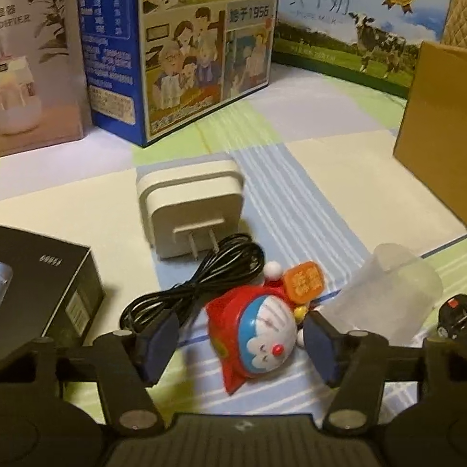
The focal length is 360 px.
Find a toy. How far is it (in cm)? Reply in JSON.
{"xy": [254, 323], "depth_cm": 15.8}
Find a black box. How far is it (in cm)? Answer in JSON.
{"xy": [19, 286], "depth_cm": 15.5}
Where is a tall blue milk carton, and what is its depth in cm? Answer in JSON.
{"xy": [180, 7], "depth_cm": 27.0}
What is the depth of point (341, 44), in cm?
47.1
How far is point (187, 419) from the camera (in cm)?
6.0
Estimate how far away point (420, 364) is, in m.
0.09
